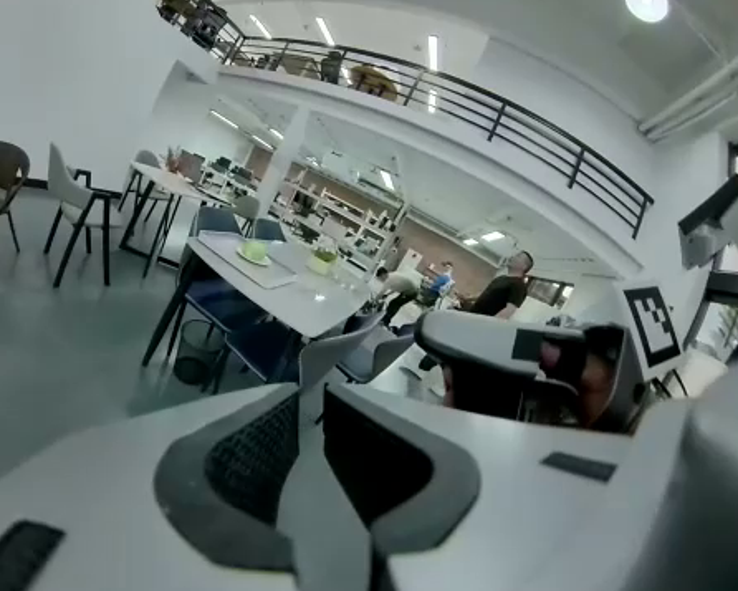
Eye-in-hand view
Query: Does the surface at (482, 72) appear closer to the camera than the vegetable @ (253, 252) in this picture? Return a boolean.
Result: false
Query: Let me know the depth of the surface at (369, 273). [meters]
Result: 3.576 meters
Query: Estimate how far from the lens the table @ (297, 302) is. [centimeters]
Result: 84.8 centimeters
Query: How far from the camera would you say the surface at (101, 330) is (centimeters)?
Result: 83.3 centimeters
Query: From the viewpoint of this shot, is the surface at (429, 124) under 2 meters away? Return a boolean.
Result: false
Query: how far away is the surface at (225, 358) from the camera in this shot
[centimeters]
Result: 101.2 centimeters
